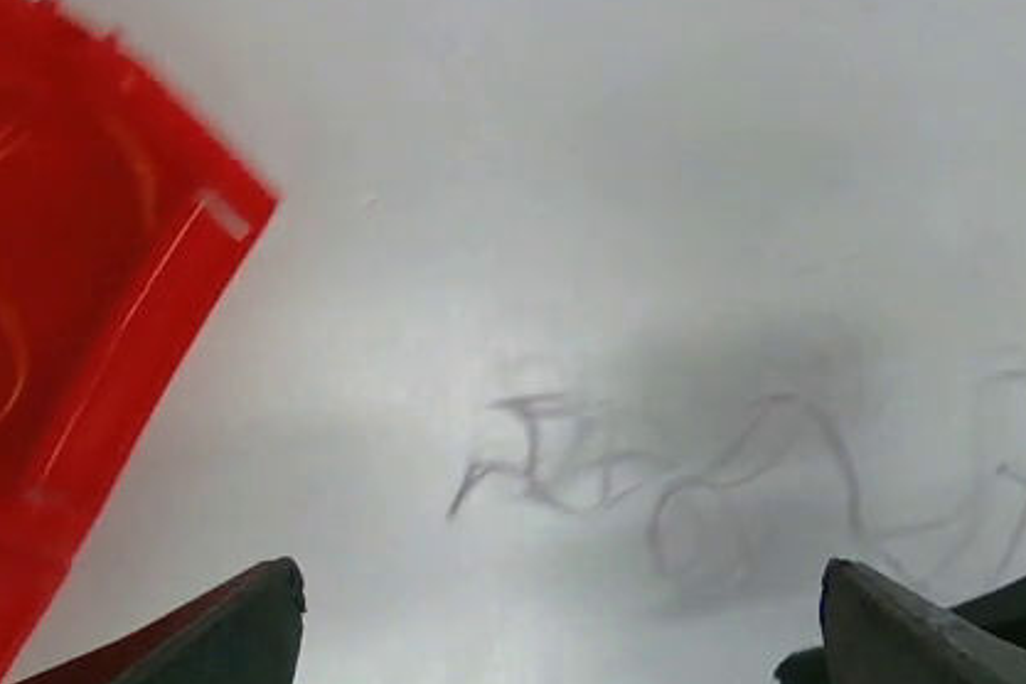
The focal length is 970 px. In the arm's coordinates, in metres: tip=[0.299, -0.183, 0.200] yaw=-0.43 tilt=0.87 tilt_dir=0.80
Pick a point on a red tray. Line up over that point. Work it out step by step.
Red tray: at (13, 227)
Spot straight below the gripper: (360, 479)
Offset right in the image ~ -0.099 m
Offset up in the image ~ 0.076 m
Image right, in the arm's axes = (cos(yaw), sin(yaw)) = (cos(-0.43), sin(-0.43)) = (0.909, -0.417)
Image up, in the arm's axes = (-sin(yaw), cos(yaw)) = (0.417, 0.909)
Move = offset right * image right + offset up * image up = -0.099 * (0.909, -0.417) + 0.076 * (0.417, 0.909) = (-0.058, 0.110) m
Target = tip + move = (0.299, -0.183) + (-0.058, 0.110) = (0.241, -0.073) m
Distance to move = sqrt((-0.058)**2 + 0.110**2) = 0.124 m
Lined up before the move (within 0.02 m)? 0.124 >= 0.02, so no
